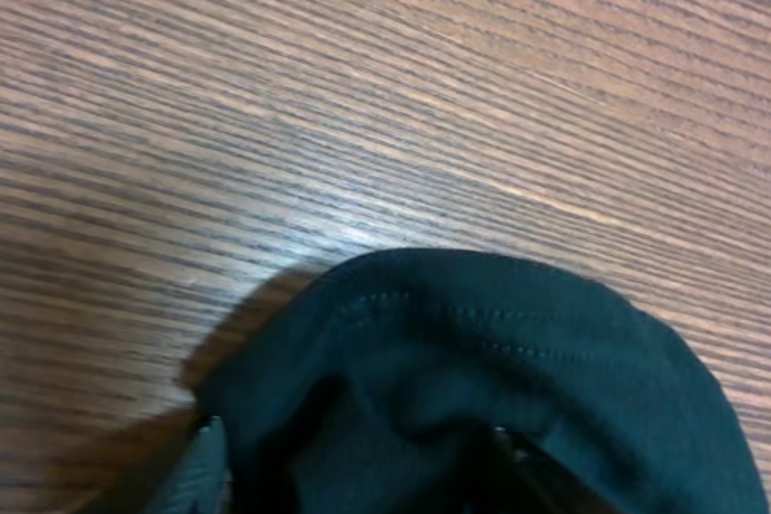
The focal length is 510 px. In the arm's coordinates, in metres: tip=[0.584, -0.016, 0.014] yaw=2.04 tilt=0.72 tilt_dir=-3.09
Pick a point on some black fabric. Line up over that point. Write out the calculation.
Black fabric: pixel (435, 347)
Spot straight below the gripper: (343, 438)
Offset right in the picture ≈ 0.022 m
Offset up in the picture ≈ 0.019 m
Picture right, in the arm's axes = (cos(yaw), sin(yaw)) = (cos(2.04), sin(2.04)) = (-0.452, 0.892)
Picture up, in the arm's axes = (-sin(yaw), cos(yaw)) = (-0.892, -0.452)
Move = offset right × picture right + offset up × picture up = 0.022 × (-0.452, 0.892) + 0.019 × (-0.892, -0.452) = (-0.027, 0.011) m
Target = tip + move = (0.584, -0.016) + (-0.027, 0.011) = (0.557, -0.005) m
Length of the move = √((-0.027)² + 0.011²) = 0.029 m
Lined up before moving (within 0.02 m)? 0.029 ≥ 0.02, so no
